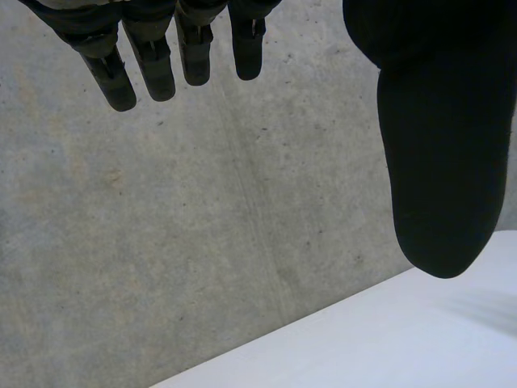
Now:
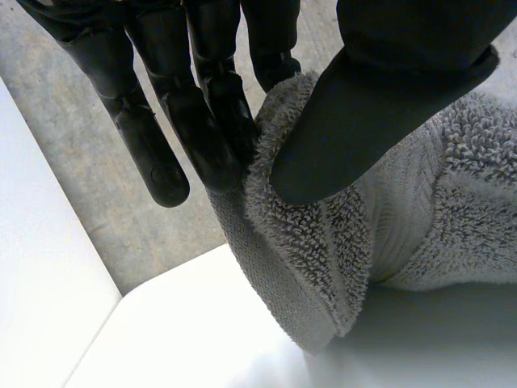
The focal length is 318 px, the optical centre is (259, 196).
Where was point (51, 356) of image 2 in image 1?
out of view
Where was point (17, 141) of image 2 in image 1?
out of view
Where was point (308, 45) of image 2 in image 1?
[239, 200]
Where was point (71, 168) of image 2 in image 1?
out of view
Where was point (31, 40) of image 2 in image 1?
out of view
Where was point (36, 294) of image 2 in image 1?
out of view
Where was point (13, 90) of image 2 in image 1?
out of view
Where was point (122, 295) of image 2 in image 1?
out of view
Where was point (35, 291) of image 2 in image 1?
out of view
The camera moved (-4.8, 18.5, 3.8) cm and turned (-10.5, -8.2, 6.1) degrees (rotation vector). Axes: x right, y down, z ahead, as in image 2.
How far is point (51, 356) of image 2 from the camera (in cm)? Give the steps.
Match in image 1: out of view, so can't triangulate
Depth by eye ≈ 37.4 cm
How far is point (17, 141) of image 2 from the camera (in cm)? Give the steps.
Match in image 1: out of view, so can't triangulate
Depth by eye ≈ 52.4 cm
